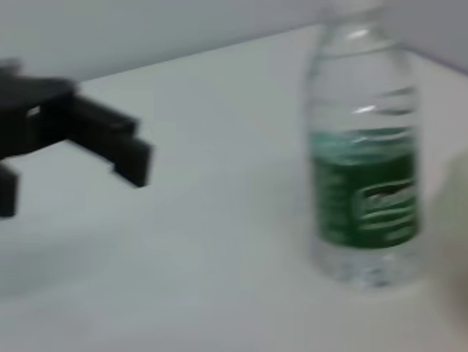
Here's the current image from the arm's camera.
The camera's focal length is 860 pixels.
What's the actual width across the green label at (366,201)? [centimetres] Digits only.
5.2
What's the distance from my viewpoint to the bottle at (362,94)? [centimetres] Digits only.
44.9
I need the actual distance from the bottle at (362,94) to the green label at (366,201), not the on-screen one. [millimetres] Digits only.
59
